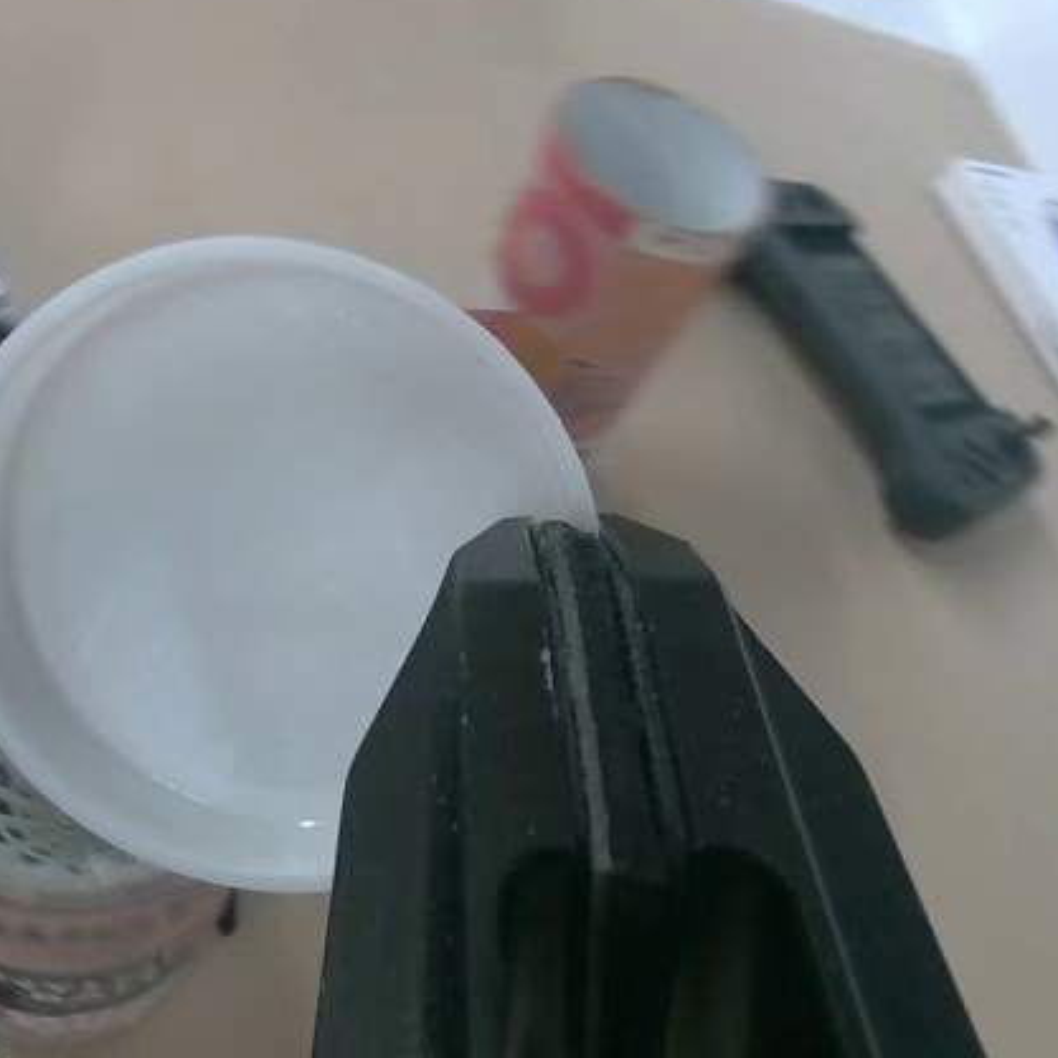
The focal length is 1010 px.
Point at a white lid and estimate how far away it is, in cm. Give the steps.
Location: (219, 468)
Edges: (36, 783), (412, 282)
Size in the image = √((412 - 36)² + (783 - 282)²) = 626 px
Real size ≈ 6.6 cm
Depth = focal length × real size / size in the image = 1010 × 6.6 / 626 = 10.6 cm
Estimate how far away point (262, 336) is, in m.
0.11
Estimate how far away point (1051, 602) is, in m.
0.44
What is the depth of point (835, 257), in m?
0.50
